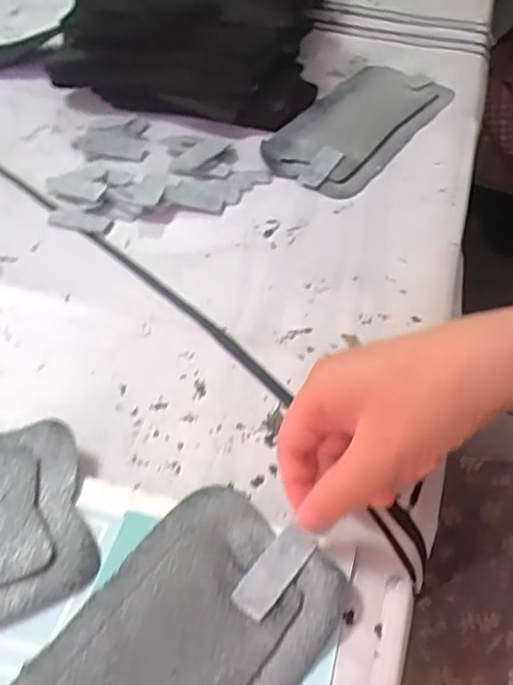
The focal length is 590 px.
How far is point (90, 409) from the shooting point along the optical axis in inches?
14.03

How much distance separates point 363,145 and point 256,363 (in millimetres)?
262

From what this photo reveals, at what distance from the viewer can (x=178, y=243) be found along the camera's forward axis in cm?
45.9

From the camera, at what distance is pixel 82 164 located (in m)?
0.52

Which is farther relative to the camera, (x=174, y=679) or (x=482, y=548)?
(x=482, y=548)

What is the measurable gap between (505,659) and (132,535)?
0.24 metres

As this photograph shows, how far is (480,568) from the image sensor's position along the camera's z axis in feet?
1.53

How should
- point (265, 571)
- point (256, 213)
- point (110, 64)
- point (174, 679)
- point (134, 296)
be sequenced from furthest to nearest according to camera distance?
point (110, 64), point (256, 213), point (134, 296), point (265, 571), point (174, 679)

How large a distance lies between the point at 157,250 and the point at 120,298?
5.3 cm

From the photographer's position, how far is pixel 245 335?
1.282ft

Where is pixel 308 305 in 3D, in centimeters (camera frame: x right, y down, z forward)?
(3.6, -2.5, 40.9)

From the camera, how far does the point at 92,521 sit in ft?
0.99

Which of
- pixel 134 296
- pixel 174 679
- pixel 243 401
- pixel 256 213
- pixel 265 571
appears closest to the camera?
pixel 174 679

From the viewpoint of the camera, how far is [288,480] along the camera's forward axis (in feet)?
0.97

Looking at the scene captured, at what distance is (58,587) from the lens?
278 millimetres

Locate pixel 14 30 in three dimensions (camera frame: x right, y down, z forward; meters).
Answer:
(-0.267, -0.347, 0.709)

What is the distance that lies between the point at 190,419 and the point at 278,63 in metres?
0.38

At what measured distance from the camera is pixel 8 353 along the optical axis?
38.8 cm

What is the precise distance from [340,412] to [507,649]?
220mm

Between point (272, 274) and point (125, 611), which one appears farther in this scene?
point (272, 274)

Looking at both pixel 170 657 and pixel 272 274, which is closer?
pixel 170 657

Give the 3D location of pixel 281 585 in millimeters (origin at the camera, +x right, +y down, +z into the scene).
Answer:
(12, 114, 270)

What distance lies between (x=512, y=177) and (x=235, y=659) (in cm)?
88.1
